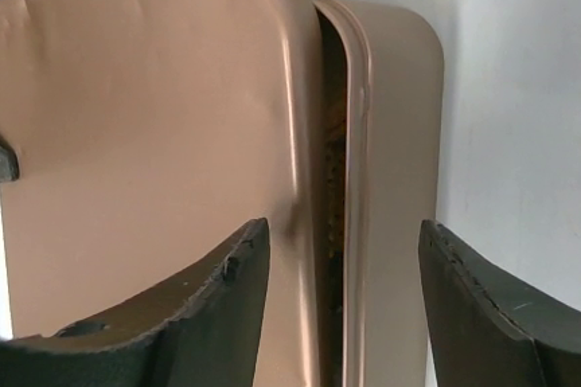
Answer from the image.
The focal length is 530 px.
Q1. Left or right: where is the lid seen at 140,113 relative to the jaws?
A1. left

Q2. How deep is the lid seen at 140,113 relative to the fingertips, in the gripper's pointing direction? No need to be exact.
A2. 5 cm

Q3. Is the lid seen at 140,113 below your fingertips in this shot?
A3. no

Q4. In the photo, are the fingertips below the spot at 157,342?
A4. no

